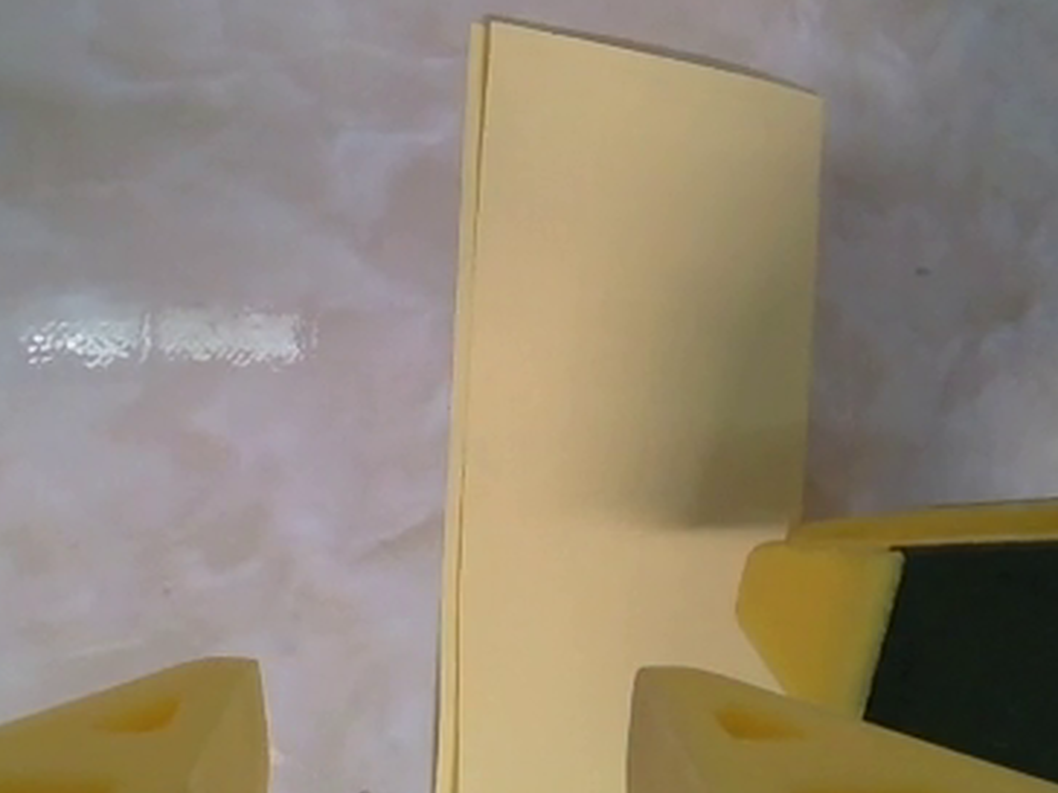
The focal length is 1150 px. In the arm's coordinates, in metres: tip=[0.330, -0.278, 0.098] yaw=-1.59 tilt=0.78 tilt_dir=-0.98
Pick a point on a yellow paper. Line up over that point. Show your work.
Yellow paper: at (643, 187)
Going straight down, the gripper lands at: (73, 528)
Gap right in the image ≈ 0.110 m
Gap up in the image ≈ 0.051 m
Image right, in the arm's axes = (cos(yaw), sin(yaw)) = (cos(-1.59), sin(-1.59)) = (-0.019, -1.000)
Image up, in the arm's axes = (-sin(yaw), cos(yaw)) = (1.000, -0.019)
Move = gap right · image right + gap up · image up = 0.110 · (-0.019, -1.000) + 0.051 · (1.000, -0.019) = (0.049, -0.111) m
Goal = tip + move = (0.330, -0.278) + (0.049, -0.111) = (0.379, -0.389) m
Distance to move = √(0.049² + (-0.111)²) = 0.121 m
Lined up to begin with (within 0.02 m)? 0.121 ≥ 0.02, so no
